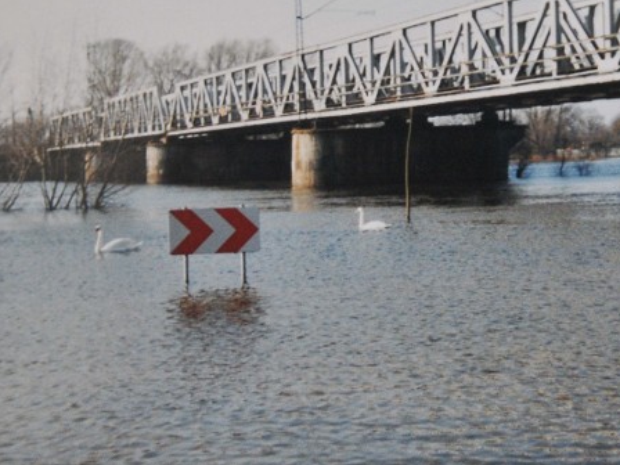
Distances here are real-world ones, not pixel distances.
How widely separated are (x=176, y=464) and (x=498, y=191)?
1985 inches

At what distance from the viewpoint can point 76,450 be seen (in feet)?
23.2

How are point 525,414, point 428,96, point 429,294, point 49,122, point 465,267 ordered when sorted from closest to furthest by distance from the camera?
point 525,414 → point 429,294 → point 465,267 → point 49,122 → point 428,96

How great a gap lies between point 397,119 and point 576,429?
6501cm

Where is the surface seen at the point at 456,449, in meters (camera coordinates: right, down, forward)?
(0.91, 1.35, 6.77)

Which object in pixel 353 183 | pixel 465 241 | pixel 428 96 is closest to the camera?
pixel 465 241

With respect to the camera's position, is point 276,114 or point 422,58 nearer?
point 422,58

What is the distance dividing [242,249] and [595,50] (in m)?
31.2

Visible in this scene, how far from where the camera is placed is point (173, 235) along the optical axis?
49.5 ft

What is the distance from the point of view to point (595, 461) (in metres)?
6.36

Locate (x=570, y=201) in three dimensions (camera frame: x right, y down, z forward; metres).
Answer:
(10.22, -1.22, 42.30)

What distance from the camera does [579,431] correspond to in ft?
23.3

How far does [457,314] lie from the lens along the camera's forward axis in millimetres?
12576

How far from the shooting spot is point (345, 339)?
11.1m

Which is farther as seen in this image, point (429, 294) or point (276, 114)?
point (276, 114)

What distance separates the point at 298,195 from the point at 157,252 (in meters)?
35.2

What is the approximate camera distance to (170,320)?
42.5 feet

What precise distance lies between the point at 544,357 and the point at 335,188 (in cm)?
5698

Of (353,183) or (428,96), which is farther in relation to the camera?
(353,183)

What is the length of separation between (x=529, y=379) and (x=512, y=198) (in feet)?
127

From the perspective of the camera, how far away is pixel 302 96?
75.0m

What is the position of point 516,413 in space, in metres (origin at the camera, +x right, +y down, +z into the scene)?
(1.46, 1.27, 7.65)

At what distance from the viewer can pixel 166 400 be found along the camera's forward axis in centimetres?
849
